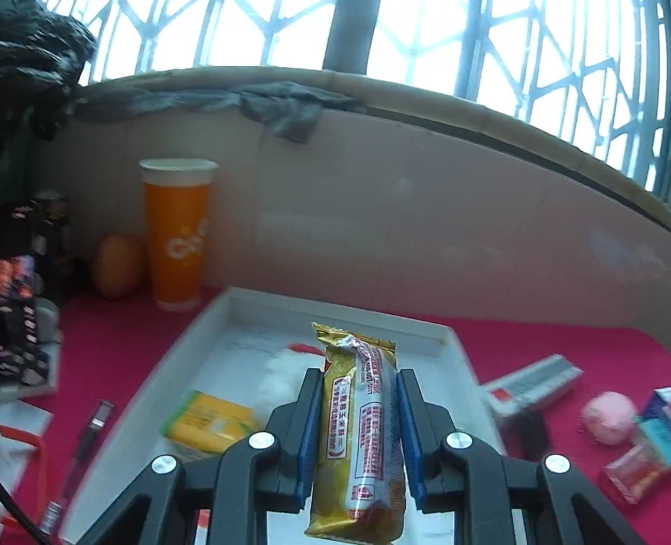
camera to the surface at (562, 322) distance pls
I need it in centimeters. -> Relative to the camera, the surface at (562, 322) sits at a depth of 50.1 cm.
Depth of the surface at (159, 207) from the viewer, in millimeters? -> The depth of the surface at (159, 207) is 327 mm.
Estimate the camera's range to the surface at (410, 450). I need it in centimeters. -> Seen from the camera, the surface at (410, 450) lies at a depth of 7.3 cm.
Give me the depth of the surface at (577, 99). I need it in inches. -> Looking through the camera, the surface at (577, 99) is about 22.1 in away.
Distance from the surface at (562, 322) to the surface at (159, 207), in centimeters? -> The direct distance between the surface at (159, 207) and the surface at (562, 322) works out to 66.2 cm.
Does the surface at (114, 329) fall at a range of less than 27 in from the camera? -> Yes
